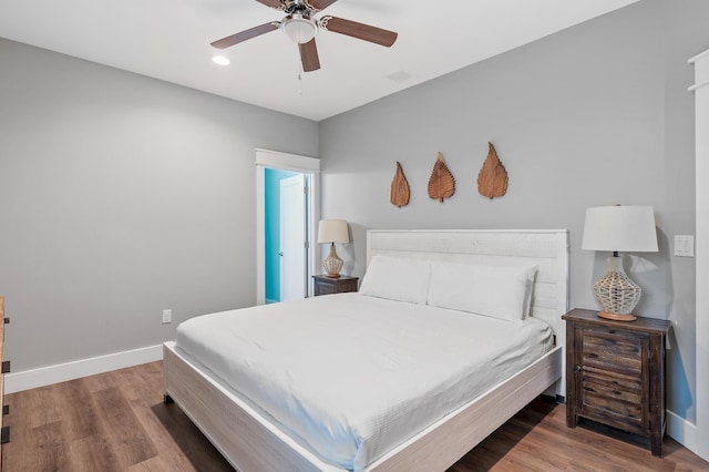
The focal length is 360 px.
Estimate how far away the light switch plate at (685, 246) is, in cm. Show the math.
Edge pixels: (684, 234), (684, 257)
Actual size ~ 12.9 cm
Size in pixels = 257 - 234 = 23 px
Depth = focal length * actual size / size in pixels = 360 * 12.9 / 23 = 201.9 cm
